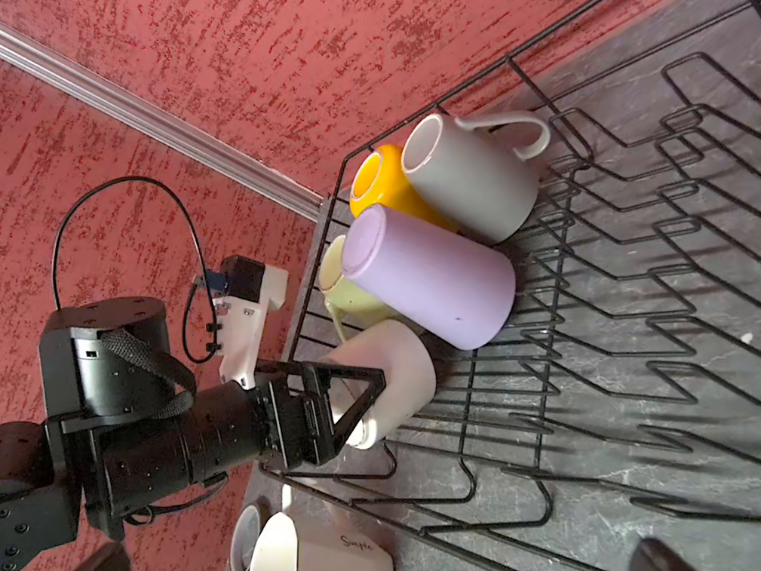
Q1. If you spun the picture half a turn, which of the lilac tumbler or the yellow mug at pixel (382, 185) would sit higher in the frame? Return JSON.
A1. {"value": "the lilac tumbler"}

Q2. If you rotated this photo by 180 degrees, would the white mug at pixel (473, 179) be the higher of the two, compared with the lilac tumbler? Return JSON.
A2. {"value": "no"}

